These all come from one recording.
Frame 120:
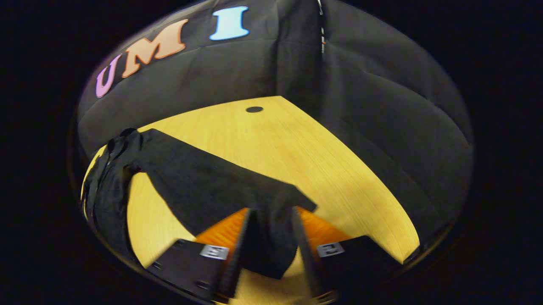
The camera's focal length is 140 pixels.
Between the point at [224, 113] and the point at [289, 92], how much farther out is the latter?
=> 18 centimetres.
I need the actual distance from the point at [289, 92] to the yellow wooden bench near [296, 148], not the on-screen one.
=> 51 centimetres.
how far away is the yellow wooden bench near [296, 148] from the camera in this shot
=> 27 centimetres.
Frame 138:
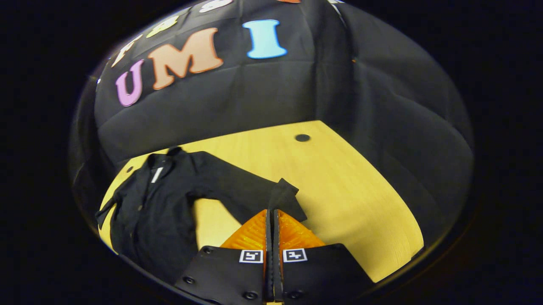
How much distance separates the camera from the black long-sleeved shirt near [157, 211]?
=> 25 centimetres.
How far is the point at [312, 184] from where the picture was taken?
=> 31 centimetres.
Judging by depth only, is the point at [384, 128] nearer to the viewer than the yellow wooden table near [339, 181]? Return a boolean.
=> False
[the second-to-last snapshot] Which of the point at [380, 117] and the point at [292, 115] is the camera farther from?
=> The point at [380, 117].
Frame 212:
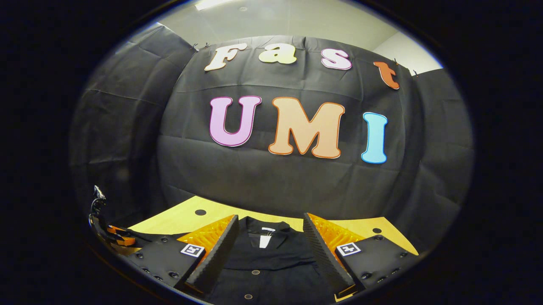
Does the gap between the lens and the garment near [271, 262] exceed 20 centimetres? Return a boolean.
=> True
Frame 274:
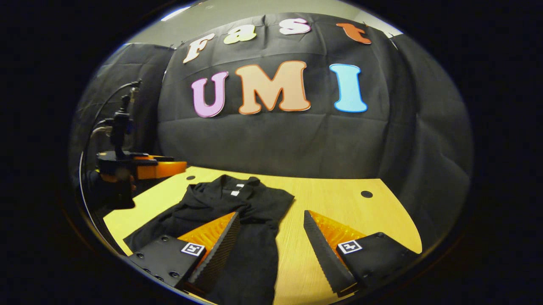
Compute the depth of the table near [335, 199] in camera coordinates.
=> 46 centimetres.
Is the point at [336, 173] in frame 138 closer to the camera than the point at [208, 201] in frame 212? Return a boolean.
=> True
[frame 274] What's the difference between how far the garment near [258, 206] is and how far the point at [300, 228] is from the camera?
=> 9 centimetres.
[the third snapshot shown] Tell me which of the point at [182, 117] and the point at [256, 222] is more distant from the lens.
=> The point at [182, 117].
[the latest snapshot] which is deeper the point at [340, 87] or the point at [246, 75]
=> The point at [246, 75].
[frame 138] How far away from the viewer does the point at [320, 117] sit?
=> 66 centimetres.
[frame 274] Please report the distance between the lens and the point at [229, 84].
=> 64 centimetres.
